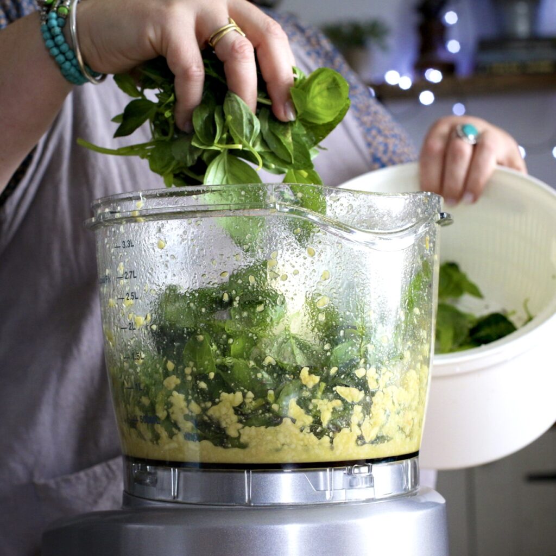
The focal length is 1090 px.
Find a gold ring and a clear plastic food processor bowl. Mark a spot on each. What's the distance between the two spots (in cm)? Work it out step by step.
Gold ring: at (224, 32), depth ≈ 66.4 cm
Clear plastic food processor bowl: at (268, 323), depth ≈ 61.2 cm
Offset across the image ≈ 17.7 cm
Depth offset = 66.4 - 61.2 = 5.2 cm
Distance = √(offset across the image² + depth offset²) = √(17.7² + 5.2²) = 18.4 cm
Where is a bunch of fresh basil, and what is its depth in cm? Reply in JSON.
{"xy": [229, 126], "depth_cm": 65.5}
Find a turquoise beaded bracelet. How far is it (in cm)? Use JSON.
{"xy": [61, 48], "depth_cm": 69.6}
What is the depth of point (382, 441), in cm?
64.3
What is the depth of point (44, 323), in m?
0.923
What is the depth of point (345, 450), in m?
0.628
